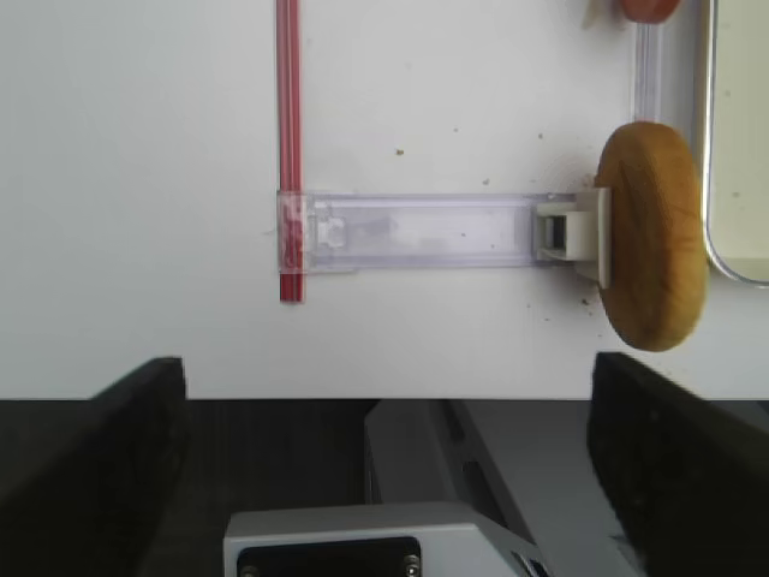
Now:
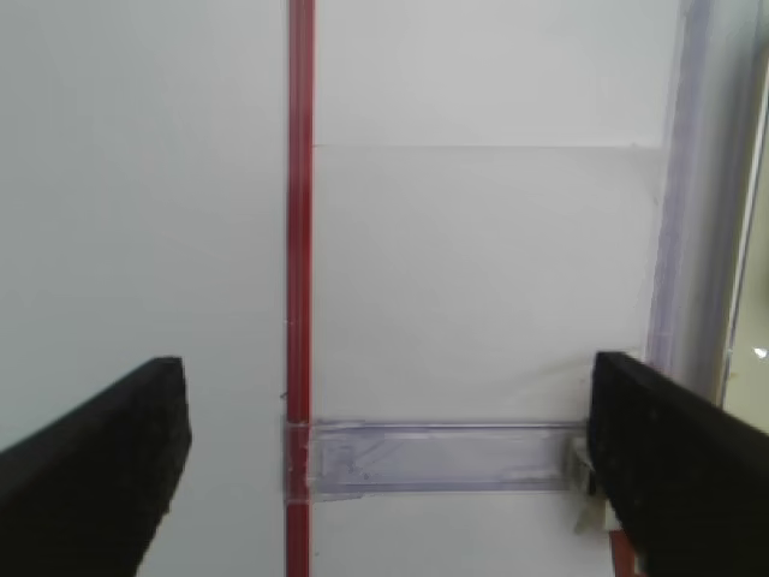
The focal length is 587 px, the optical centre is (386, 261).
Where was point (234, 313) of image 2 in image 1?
out of view
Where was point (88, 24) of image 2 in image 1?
out of view
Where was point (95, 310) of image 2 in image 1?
out of view
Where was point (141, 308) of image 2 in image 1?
out of view
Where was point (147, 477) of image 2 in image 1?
on the gripper
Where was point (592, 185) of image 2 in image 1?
out of view
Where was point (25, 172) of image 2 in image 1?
out of view
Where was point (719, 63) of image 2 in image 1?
out of view
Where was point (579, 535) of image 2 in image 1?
[586, 27]
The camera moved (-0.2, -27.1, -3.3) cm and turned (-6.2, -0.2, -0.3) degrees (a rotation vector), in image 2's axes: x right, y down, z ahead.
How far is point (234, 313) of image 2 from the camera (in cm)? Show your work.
Match in image 1: out of view, so can't triangulate
Estimated depth ≈ 26.4 cm
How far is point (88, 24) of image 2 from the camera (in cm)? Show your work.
Match in image 1: out of view, so can't triangulate
Estimated depth ≈ 23.7 cm
